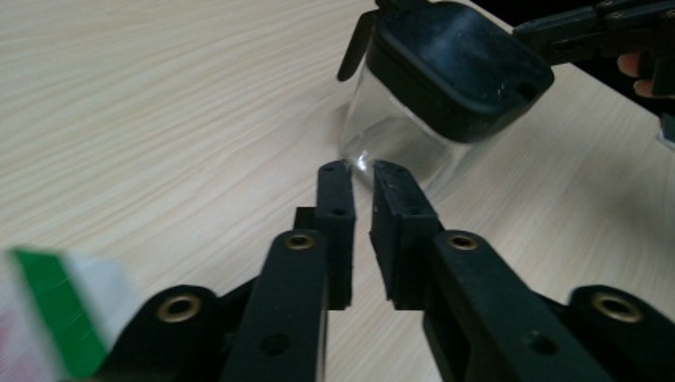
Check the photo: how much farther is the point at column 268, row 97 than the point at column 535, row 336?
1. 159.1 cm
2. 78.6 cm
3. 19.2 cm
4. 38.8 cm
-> 3. 19.2 cm
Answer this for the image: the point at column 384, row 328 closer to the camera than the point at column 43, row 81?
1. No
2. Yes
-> 2. Yes
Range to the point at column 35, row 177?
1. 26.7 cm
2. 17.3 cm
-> 2. 17.3 cm
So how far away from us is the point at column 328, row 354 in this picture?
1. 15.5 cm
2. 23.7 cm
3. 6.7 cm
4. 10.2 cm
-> 1. 15.5 cm
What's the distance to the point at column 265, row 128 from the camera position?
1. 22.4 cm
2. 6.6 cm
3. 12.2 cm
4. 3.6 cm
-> 1. 22.4 cm
